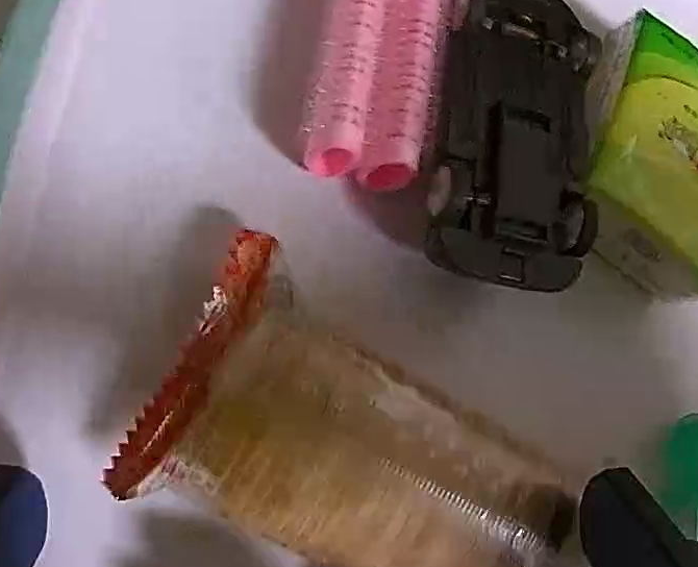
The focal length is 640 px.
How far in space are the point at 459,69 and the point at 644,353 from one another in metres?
0.089

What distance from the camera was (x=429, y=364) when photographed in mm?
139

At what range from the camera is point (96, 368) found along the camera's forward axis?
0.395 feet

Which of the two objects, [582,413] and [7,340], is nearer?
[7,340]

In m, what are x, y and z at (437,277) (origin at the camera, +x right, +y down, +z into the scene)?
(0.020, -0.001, 0.142)

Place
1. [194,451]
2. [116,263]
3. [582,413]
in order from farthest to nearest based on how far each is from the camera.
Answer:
[582,413] → [116,263] → [194,451]

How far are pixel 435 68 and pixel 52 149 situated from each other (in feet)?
0.271

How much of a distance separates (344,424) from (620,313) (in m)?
0.087

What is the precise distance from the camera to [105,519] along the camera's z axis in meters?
0.116

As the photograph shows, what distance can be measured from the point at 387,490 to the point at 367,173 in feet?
0.197

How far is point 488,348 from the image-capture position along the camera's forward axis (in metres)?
0.144

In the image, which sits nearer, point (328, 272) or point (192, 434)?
point (192, 434)

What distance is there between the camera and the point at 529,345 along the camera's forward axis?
147 mm

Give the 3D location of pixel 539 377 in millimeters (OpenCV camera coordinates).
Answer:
(45, 22, 146)

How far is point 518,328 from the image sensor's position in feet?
0.480

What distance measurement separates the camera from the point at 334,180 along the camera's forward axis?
0.456 feet

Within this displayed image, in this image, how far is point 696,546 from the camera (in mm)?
80

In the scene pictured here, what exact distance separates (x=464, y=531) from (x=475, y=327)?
0.050 m

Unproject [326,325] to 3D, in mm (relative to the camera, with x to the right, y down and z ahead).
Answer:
(-5, 9, 134)

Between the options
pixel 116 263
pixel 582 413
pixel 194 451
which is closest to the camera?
pixel 194 451

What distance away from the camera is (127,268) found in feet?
0.410

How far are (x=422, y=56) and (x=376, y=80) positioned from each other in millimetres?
12

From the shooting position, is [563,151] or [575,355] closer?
[563,151]
